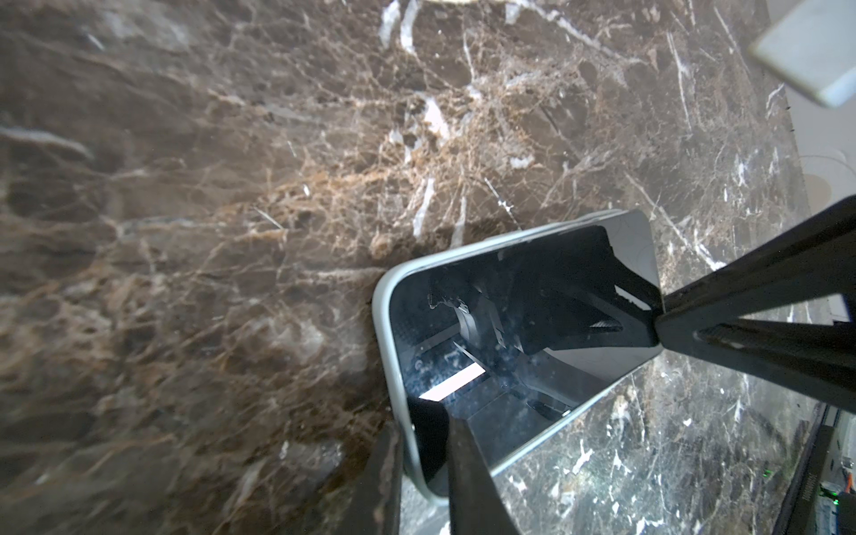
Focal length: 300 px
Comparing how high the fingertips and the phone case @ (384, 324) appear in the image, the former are lower.
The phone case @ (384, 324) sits 9.0 cm from the camera.
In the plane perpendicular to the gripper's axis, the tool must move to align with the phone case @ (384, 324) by 1.1 cm left and 3.3 cm up.
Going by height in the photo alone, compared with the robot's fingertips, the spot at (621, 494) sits lower.
